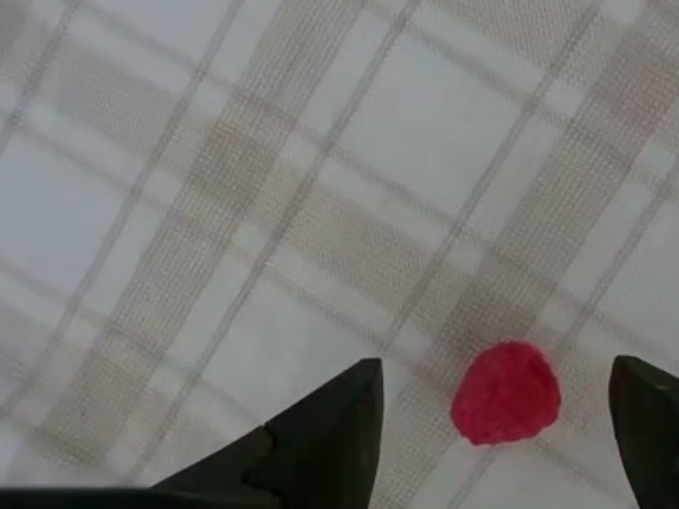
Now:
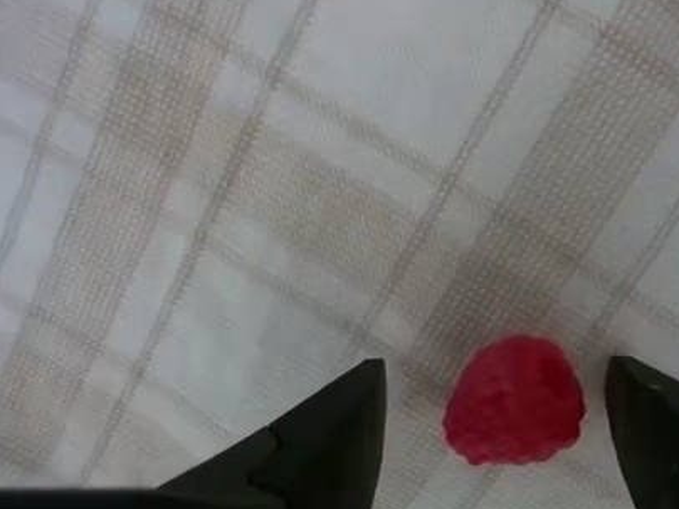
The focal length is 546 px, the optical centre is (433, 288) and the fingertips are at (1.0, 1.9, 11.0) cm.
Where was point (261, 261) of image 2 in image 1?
[307, 285]
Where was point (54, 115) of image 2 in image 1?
[149, 170]
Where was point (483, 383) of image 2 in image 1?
[484, 377]
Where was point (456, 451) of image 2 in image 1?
[461, 434]
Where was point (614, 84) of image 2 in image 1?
[577, 161]
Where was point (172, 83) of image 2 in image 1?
[247, 149]
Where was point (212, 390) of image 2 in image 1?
[258, 393]
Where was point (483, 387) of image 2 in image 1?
[483, 380]
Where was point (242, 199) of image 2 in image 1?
[296, 237]
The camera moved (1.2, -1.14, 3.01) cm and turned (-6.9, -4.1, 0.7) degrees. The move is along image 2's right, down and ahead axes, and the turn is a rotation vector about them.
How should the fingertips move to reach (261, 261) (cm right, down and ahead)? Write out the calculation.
In image 1: (307, 285)
Lens distortion: small
With the camera's turn undone = (307, 285) rotated by (6.9, 4.1, -0.7) degrees = (346, 221)
Disparity in x = 346 - 261 = 85 px
Pixels from centre = 346 - 433 = -87 px
Depth = (focal length * move right - pixels from centre * move ahead) / disparity = (546 * 1.2 - (-87) * 3.01) / 85 = (655.2 - (-261.87)) / 85 = 917.07 / 85 = 10.8 cm
Right of the camera = (x - centre x) * depth / focal length = (261 - 433) * 10.8 / 546 = -3.4 cm
Down from the camera = (y - centre y) * depth / focal length = (261 - 288) * 10.8 / 546 = -0.5 cm
From the fingertips = (right, down, depth) - fingertips = (-3.4, -0.5, 10.8) - (1.0, 1.9, 11.0) = (-4.4, -2.4, -0.2) cm
Is that point where the fingertips would close? no
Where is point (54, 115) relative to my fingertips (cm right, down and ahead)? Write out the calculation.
In image 1: (149, 170)
Lens distortion: small
With the camera's turn undone = (149, 170) rotated by (6.9, 4.1, -0.7) degrees = (187, 108)
Disparity in x = 187 - 54 = 133 px
Pixels from centre = 187 - 433 = -246 px
Depth = (focal length * move right - pixels from centre * move ahead) / disparity = (546 * 1.2 - (-246) * 3.01) / 133 = (655.2 - (-740.46)) / 133 = 1395.66 / 133 = 10.5 cm
Right of the camera = (x - centre x) * depth / focal length = (54 - 433) * 10.5 / 546 = -7.3 cm
Down from the camera = (y - centre y) * depth / focal length = (115 - 288) * 10.5 / 546 = -3.3 cm
From the fingertips = (right, down, depth) - fingertips = (-7.3, -3.3, 10.5) - (1.0, 1.9, 11.0) = (-8.3, -5.2, -0.5) cm
Is that point where the fingertips would close? no
